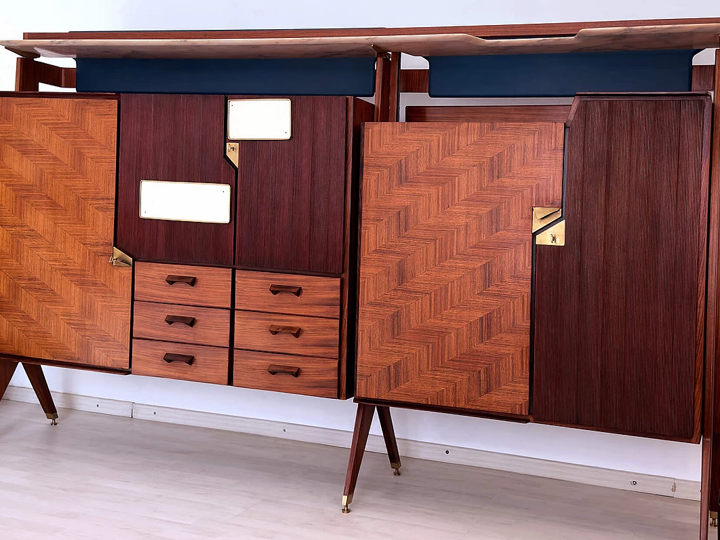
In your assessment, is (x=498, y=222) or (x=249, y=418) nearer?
(x=498, y=222)

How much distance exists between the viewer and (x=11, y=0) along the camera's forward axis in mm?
4190

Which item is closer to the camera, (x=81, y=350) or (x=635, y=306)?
(x=635, y=306)

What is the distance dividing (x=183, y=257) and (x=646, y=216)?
1624 millimetres

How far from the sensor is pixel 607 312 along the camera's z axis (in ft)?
8.39

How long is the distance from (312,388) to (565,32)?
1484 mm

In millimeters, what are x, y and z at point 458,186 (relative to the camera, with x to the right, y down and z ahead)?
(323, -273, 2727)

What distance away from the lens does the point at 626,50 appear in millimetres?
2773

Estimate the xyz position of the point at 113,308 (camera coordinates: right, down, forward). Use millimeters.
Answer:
(-939, 146, 3163)

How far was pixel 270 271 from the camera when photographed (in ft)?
9.71

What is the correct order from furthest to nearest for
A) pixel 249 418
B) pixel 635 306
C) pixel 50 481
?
pixel 249 418, pixel 50 481, pixel 635 306

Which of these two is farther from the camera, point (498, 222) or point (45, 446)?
point (45, 446)

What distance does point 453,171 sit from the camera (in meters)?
2.73

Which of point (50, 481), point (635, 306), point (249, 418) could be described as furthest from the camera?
point (249, 418)

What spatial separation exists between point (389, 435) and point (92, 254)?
133 centimetres

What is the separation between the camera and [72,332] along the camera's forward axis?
3231mm

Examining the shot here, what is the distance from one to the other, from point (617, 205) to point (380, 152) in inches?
31.3

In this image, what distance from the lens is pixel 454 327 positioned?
275cm

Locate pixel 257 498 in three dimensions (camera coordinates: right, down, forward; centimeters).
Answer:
(-36, 80, 290)

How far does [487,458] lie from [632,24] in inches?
67.9

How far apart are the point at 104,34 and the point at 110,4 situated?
2.34 ft

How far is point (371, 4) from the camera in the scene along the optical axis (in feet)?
11.5

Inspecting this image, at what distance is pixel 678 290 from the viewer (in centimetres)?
248
